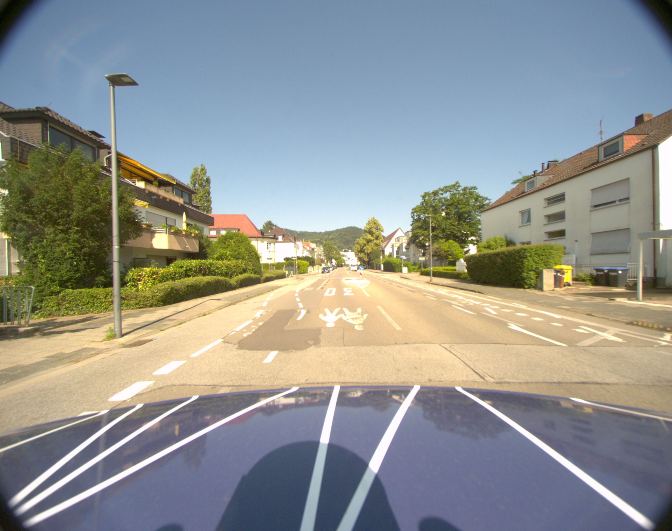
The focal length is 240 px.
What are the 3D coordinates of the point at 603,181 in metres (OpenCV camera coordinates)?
(16.92, -5.48, 14.98)

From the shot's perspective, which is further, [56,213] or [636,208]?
[636,208]

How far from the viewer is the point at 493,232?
25843mm

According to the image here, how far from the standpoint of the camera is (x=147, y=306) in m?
8.88

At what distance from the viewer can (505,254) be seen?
14.5 meters

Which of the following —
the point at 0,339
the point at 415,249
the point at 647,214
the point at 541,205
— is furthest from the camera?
the point at 415,249

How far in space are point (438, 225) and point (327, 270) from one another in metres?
23.5

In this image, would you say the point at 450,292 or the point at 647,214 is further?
the point at 647,214

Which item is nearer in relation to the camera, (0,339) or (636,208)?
(0,339)

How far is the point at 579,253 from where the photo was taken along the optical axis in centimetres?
1656

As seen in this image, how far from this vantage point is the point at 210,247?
64.0ft

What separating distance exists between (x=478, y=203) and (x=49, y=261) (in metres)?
47.4

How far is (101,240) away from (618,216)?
2670cm

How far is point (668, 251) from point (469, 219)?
27330 millimetres

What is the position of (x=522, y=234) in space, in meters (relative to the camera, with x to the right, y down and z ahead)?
(17.03, -3.08, 21.74)

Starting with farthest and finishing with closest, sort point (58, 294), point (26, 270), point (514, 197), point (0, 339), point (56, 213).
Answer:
point (514, 197) > point (26, 270) > point (58, 294) > point (56, 213) > point (0, 339)

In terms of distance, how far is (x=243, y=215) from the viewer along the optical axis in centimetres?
4892

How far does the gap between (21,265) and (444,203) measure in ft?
152

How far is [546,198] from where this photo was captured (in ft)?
62.9

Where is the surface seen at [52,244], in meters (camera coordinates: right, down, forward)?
(-10.10, -0.82, 8.37)

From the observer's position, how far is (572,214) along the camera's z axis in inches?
667

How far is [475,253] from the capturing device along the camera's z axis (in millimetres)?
17567

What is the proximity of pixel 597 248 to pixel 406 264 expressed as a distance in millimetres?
27270
